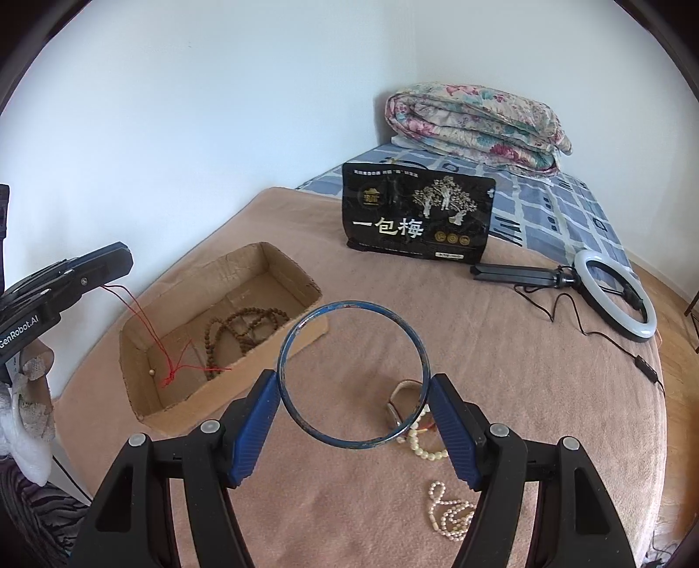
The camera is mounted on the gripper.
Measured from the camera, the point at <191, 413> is 22.9 centimeters away.
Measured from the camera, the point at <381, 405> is 26.9 centimeters away.
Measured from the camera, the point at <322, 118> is 67.8 centimeters away.
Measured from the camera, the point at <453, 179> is 33.6 centimeters away.
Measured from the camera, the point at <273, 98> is 50.3 centimeters away.
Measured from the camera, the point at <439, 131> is 84.0 centimeters away.
